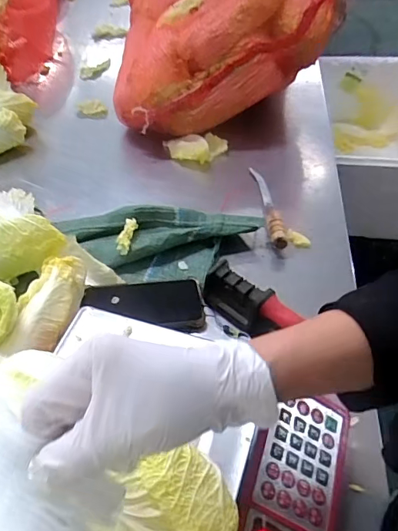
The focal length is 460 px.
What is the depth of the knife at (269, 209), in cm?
73.6
